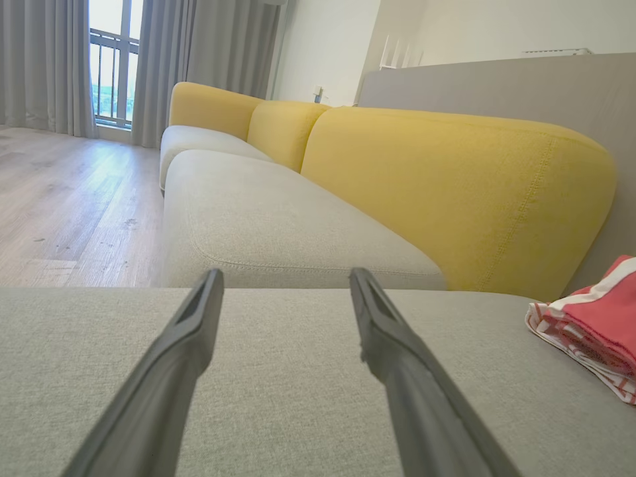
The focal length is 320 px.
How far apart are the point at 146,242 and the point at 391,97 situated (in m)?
1.258

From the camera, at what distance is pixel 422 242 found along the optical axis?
85.5cm

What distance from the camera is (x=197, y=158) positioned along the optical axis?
3.845 feet

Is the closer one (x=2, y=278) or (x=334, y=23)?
(x=2, y=278)

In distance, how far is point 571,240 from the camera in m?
0.752

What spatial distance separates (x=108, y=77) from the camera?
9.633 feet

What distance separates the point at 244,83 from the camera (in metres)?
3.296

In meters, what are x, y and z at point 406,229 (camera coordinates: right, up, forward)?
(0.238, 0.024, 0.914)

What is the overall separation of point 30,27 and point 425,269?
3.625 meters

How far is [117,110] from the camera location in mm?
3059

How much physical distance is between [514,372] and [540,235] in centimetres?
49.3

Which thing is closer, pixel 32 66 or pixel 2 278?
pixel 2 278

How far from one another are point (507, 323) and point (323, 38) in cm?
235.1

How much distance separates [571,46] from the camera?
1162 mm

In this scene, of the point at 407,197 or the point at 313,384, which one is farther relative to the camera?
the point at 407,197

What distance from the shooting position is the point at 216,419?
18.1cm

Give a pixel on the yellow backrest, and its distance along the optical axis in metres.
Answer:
(443,179), 0.828 metres

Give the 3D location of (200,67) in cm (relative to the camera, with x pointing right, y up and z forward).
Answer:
(-113.3, 165.0, 307.4)
